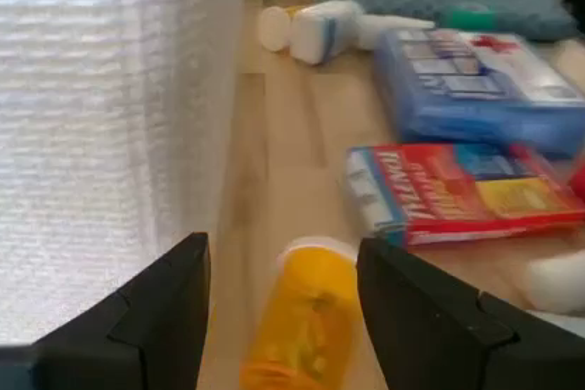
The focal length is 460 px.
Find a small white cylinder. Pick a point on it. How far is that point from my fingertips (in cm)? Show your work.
Where the fingertips would meet: at (285, 253), depth ≈ 11.0 cm
Small white cylinder: at (325, 21), depth ≈ 50.0 cm
Forward = object depth - fingertip depth = 50.0 - 11.0 = 39.0 cm
Right of the fingertips ≈ 8.1 cm
Down from the fingertips ≈ -18.6 cm
Total distance = sqrt(forward^2 + right^2 + down^2) = sqrt(39.0^2 + 8.1^2 + (-18.6)^2) = 44.0 cm
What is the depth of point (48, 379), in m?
0.035
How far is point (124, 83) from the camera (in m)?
0.114
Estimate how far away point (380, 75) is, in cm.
46.2
